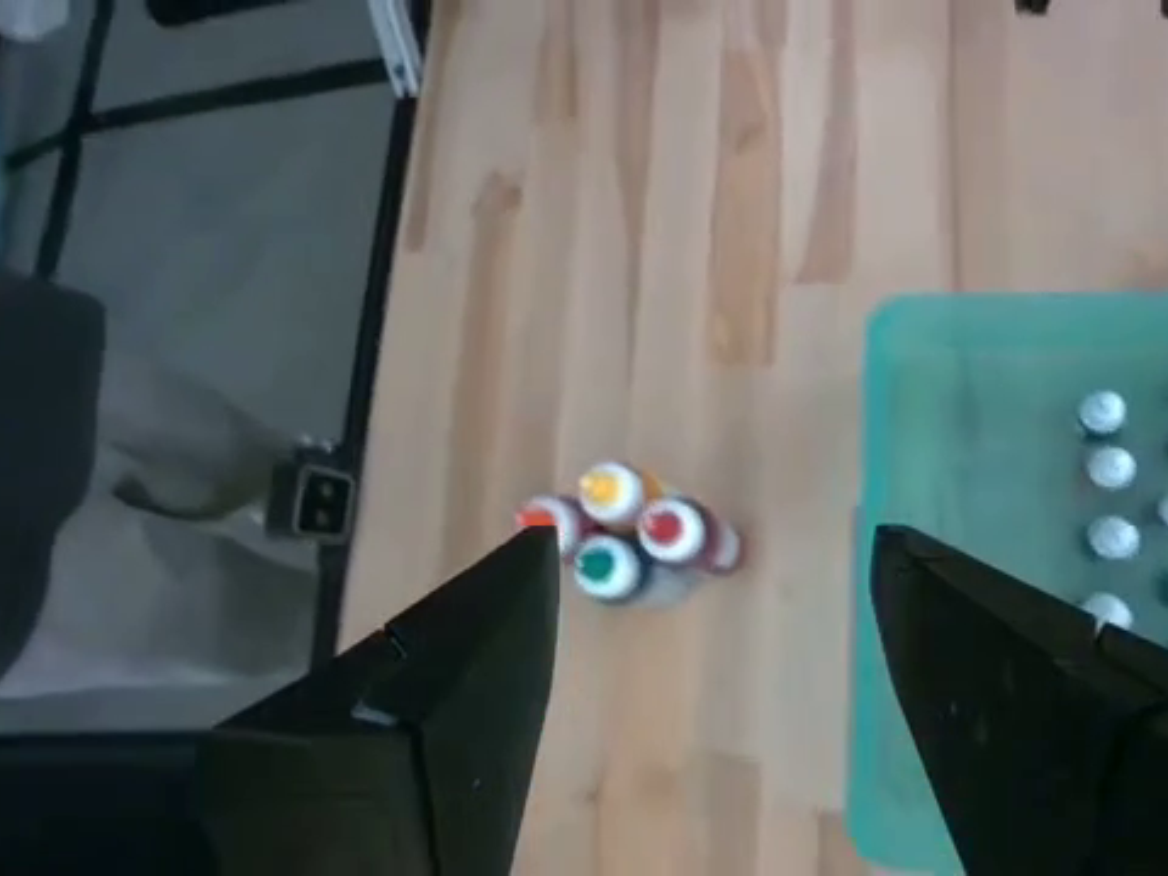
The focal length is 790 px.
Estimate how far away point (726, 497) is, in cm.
45.0
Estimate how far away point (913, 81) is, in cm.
47.1
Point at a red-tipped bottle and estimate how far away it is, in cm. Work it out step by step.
Pixel: (692, 538)
Edge pixels: (685, 566), (697, 501)
Apparent size = √((697 - 685)² + (566 - 501)²) = 66 px
Physical size ≈ 3.0 cm
Depth = focal length · physical size / apparent size = 790 · 3.0 / 66 = 35.9 cm
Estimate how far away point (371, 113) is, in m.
1.793
